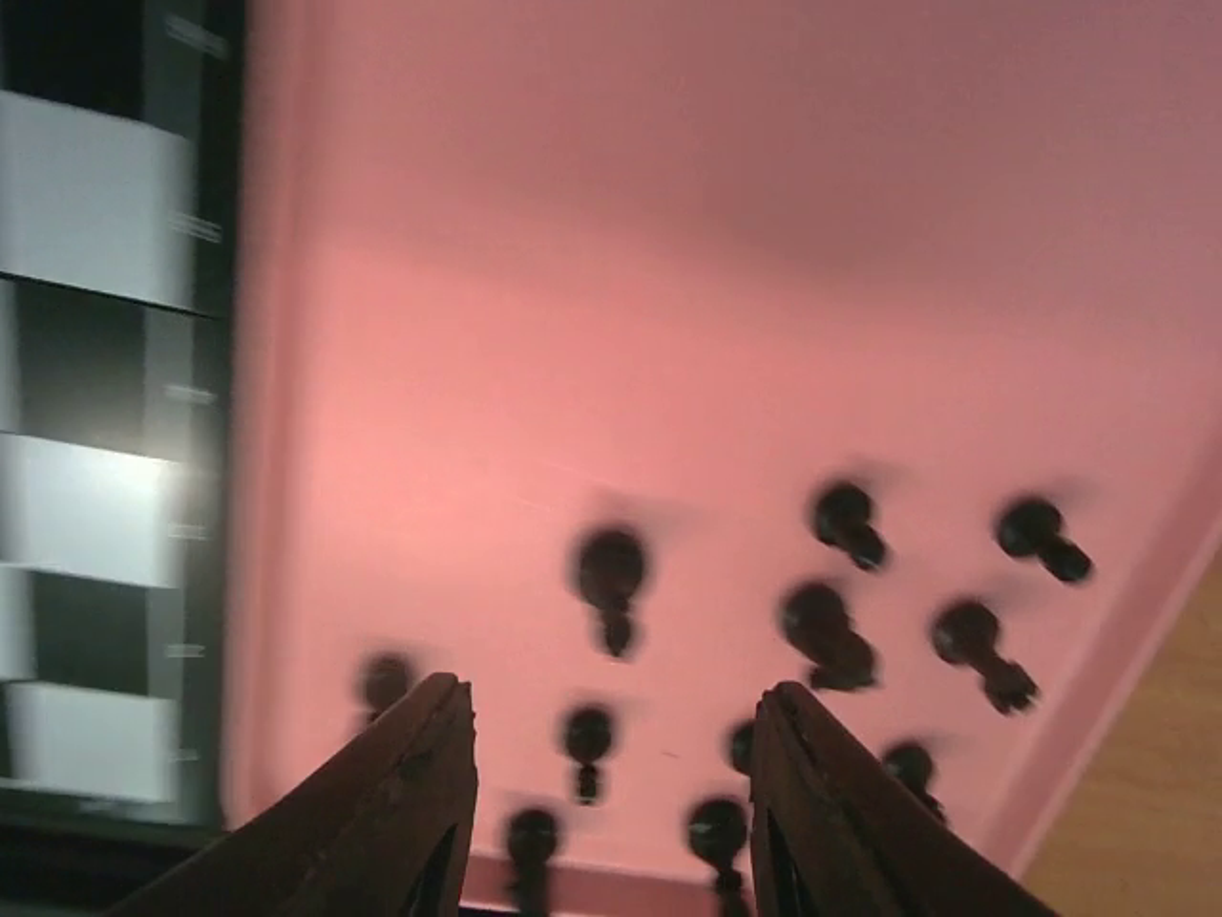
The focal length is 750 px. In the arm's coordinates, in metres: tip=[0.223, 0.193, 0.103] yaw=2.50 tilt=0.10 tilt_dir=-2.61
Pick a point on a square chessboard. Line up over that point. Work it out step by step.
Square chessboard: pixel (121, 90)
Where the gripper would land: (608, 476)
Error right in the picture ≈ -0.086 m
Error up in the picture ≈ 0.080 m
Picture right, in the arm's axes = (cos(yaw), sin(yaw)) = (cos(2.50), sin(2.50)) = (-0.801, 0.598)
Picture up, in the arm's axes = (-sin(yaw), cos(yaw)) = (-0.598, -0.801)
Move = error right × picture right + error up × picture up = -0.086 × (-0.801, 0.598) + 0.080 × (-0.598, -0.801) = (0.021, -0.116) m
Goal = tip + move = (0.223, 0.193) + (0.021, -0.116) = (0.244, 0.077) m
Length of the move = √(0.021² + (-0.116)²) = 0.118 m
Lined up before the move (within 0.02 m)? 0.118 ≥ 0.02, so no
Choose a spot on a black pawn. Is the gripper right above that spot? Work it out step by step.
Black pawn: pixel (1028, 526)
Where the gripper would land: (608, 476)
Error right in the picture ≈ 0.100 m
Error up in the picture ≈ -0.012 m
Picture right, in the arm's axes = (cos(yaw), sin(yaw)) = (cos(2.50), sin(2.50)) = (-0.801, 0.598)
Picture up, in the arm's axes = (-sin(yaw), cos(yaw)) = (-0.598, -0.801)
Move = error right × picture right + error up × picture up = 0.100 × (-0.801, 0.598) + (-0.012) × (-0.598, -0.801) = (-0.073, 0.069) m
Goal = tip + move = (0.223, 0.193) + (-0.073, 0.069) = (0.150, 0.262) m
Length of the move = √((-0.073)² + 0.069²) = 0.100 m
Lined up (within 0.02 m)? 0.100 ≥ 0.02, so no
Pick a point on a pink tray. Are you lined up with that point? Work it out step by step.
Pink tray: pixel (669, 266)
Where the gripper would land: (608, 476)
Error right in the picture ≈ 0.013 m
Error up in the picture ≈ 0.048 m
Picture right, in the arm's axes = (cos(yaw), sin(yaw)) = (cos(2.50), sin(2.50)) = (-0.801, 0.598)
Picture up, in the arm's axes = (-sin(yaw), cos(yaw)) = (-0.598, -0.801)
Move = error right × picture right + error up × picture up = 0.013 × (-0.801, 0.598) + 0.048 × (-0.598, -0.801) = (-0.039, -0.031) m
Goal = tip + move = (0.223, 0.193) + (-0.039, -0.031) = (0.184, 0.162) m
Length of the move = √((-0.039)² + (-0.031)²) = 0.050 m
Lined up (within 0.02 m)? 0.050 ≥ 0.02, so no
